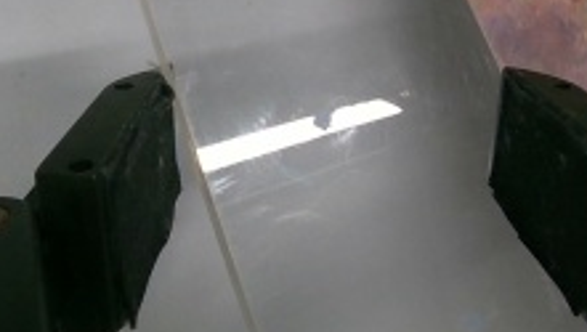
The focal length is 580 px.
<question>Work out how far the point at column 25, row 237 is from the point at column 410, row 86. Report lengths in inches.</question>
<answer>~4.5 inches</answer>
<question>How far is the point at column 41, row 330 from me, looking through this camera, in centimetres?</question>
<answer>5.3 centimetres.</answer>
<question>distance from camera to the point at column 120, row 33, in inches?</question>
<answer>About 4.9 inches from the camera.</answer>
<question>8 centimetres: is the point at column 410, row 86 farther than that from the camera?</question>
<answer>yep</answer>
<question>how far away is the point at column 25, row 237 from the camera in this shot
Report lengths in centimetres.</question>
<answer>The depth is 6.5 centimetres.</answer>
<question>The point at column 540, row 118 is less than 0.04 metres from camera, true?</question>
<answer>nope</answer>
